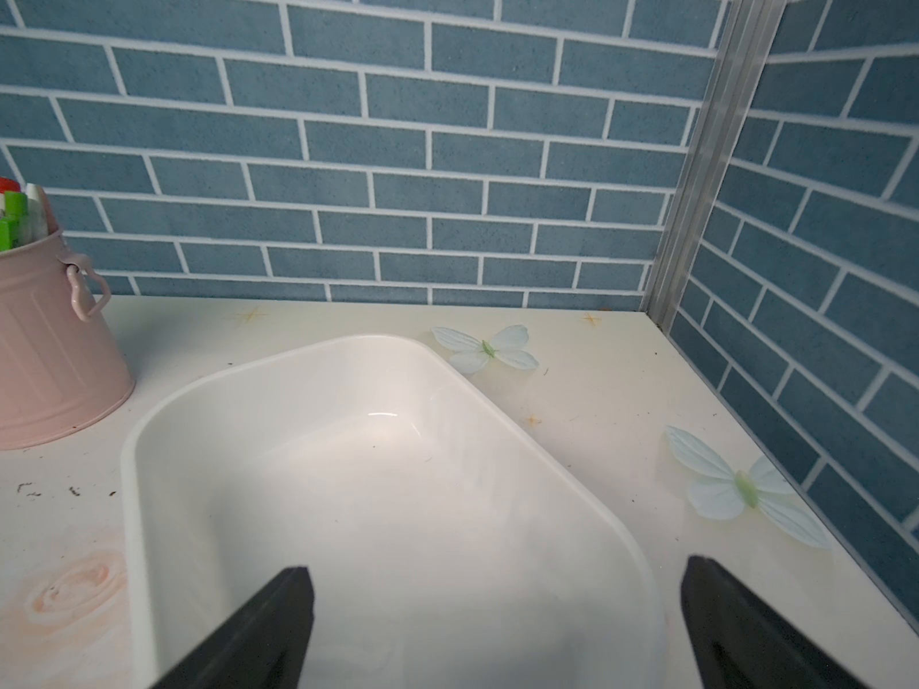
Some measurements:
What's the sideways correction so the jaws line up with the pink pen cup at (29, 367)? Left 0.284 m.
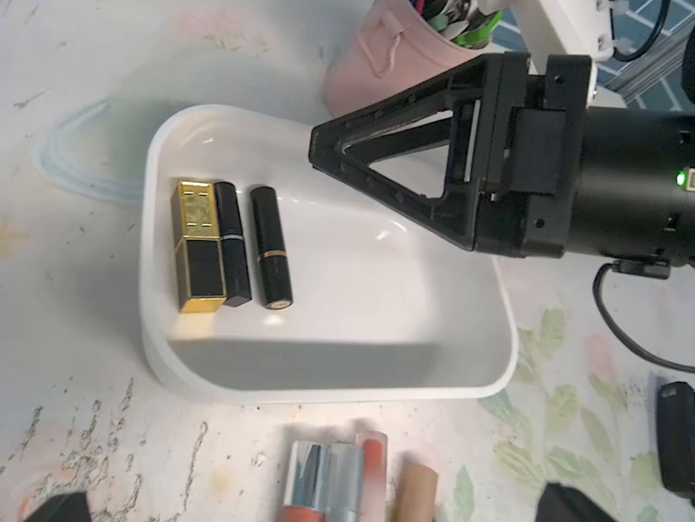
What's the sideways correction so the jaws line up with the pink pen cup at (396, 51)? Right 0.064 m.
